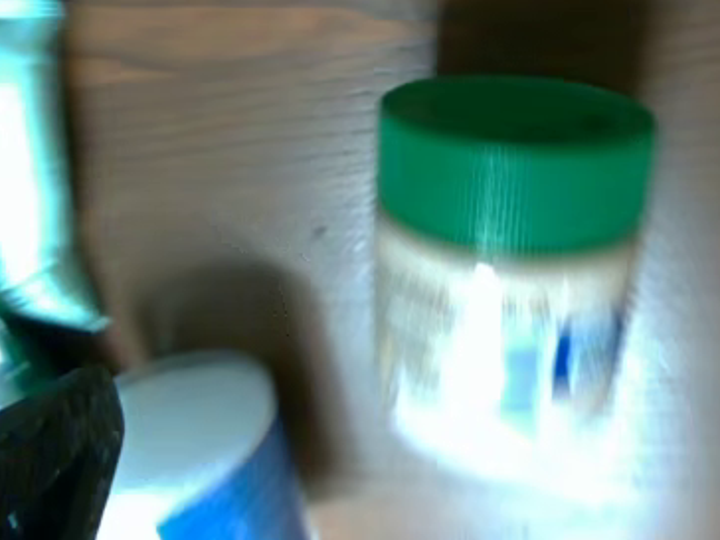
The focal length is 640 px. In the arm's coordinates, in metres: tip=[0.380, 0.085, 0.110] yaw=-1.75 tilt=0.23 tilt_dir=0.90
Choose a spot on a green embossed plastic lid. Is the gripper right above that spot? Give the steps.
Green embossed plastic lid: pixel (513, 153)
Going straight down, the gripper lands at: (468, 300)
Error right in the picture ≈ 0.008 m
Error up in the picture ≈ 0.031 m
Picture right, in the arm's axes = (cos(yaw), sin(yaw)) = (cos(-1.75), sin(-1.75)) = (-0.178, -0.984)
Picture up, in the arm's axes = (-sin(yaw), cos(yaw)) = (0.984, -0.178)
Move = error right · picture right + error up · picture up = 0.008 · (-0.178, -0.984) + 0.031 · (0.984, -0.178) = (0.029, -0.013) m
Target = tip + move = (0.380, 0.085) + (0.029, -0.013) = (0.409, 0.072) m
Length of the move = √(0.029² + (-0.013)²) = 0.032 m
Lined up (within 0.02 m)? 0.032 ≥ 0.02, so no
